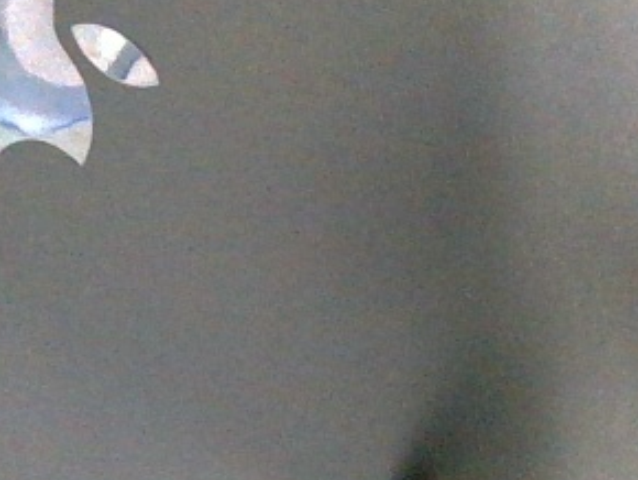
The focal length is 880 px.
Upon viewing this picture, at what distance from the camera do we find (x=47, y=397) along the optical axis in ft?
0.370

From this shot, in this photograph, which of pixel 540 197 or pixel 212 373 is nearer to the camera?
pixel 540 197

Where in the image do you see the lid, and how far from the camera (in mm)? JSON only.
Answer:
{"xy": [381, 252], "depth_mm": 89}

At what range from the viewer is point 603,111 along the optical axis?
7.7 centimetres

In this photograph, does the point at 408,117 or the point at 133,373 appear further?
the point at 133,373

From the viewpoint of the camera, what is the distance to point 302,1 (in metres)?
0.083

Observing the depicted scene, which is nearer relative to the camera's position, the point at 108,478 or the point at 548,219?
the point at 548,219

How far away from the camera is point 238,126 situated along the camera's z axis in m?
0.090

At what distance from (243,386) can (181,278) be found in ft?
0.047

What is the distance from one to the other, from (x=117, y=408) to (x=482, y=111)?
0.059 meters

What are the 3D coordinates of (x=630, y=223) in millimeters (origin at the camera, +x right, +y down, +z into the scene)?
(28, -1, 79)

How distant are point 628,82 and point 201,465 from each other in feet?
0.216

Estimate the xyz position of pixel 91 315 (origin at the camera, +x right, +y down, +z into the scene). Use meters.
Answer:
(-0.027, 0.009, 0.105)

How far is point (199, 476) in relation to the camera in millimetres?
108

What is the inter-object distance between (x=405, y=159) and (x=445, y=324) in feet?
0.057

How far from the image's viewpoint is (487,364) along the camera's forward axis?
8.9 centimetres

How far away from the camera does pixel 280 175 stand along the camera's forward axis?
0.090 m

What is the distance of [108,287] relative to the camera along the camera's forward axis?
103 mm
